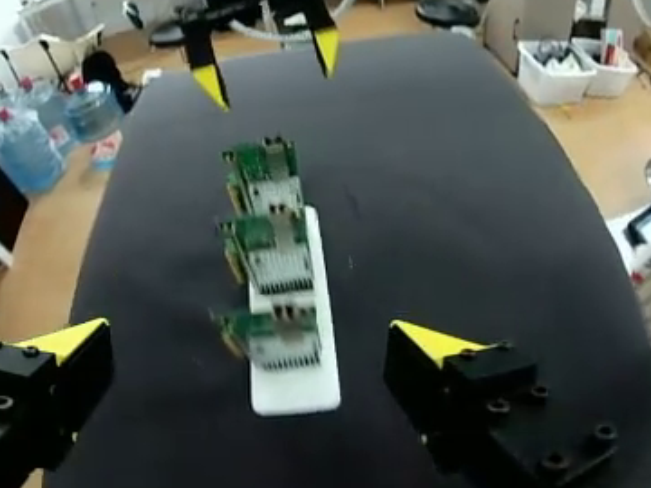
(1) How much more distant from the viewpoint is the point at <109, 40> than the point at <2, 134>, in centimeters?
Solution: 127.8
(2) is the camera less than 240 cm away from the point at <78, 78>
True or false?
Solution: true
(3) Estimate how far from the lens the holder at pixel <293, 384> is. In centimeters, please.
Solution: 33.9
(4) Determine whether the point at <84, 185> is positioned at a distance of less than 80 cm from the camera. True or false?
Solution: false
